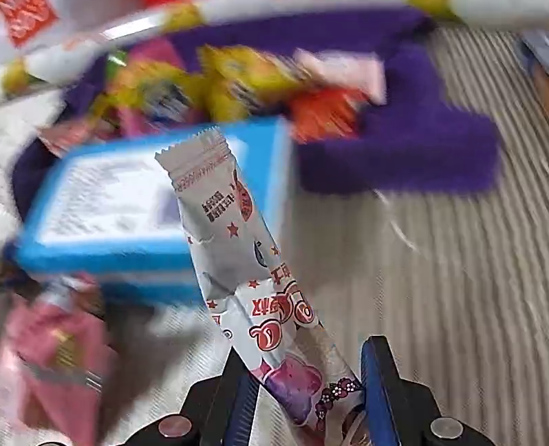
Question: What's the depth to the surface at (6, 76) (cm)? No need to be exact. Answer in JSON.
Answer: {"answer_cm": 46}

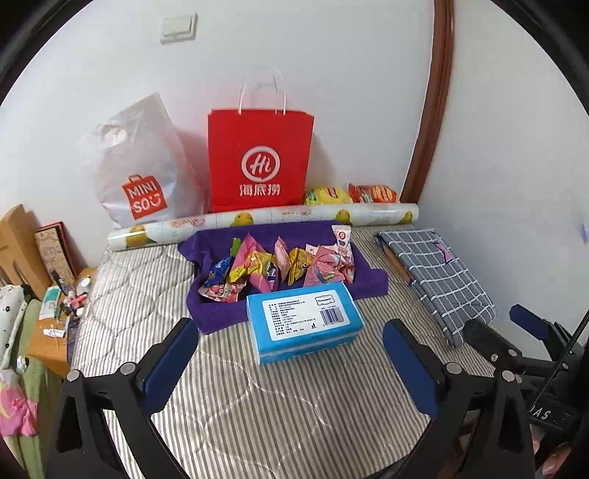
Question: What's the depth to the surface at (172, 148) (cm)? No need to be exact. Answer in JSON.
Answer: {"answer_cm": 37}

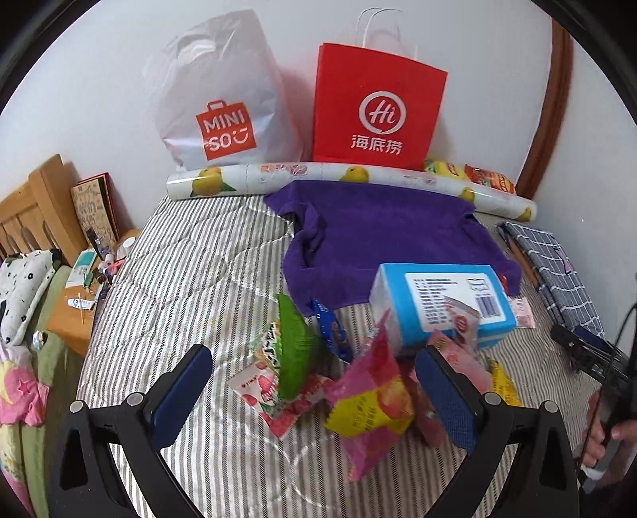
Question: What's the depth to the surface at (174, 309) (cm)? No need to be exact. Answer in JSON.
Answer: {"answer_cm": 24}

